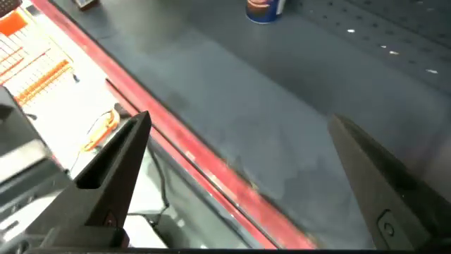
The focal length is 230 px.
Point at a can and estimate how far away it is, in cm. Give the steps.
Pixel: (261, 13)
Edge pixels: (246, 11), (282, 11)
Size in the image = 282 - 246 = 36 px
Actual size ~ 6.5 cm
Distance from the camera = focal length * actual size / size in the image = 230 * 6.5 / 36 = 41.5 cm
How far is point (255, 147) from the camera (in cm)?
31.1
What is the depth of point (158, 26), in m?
0.432
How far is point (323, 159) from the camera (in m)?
0.298
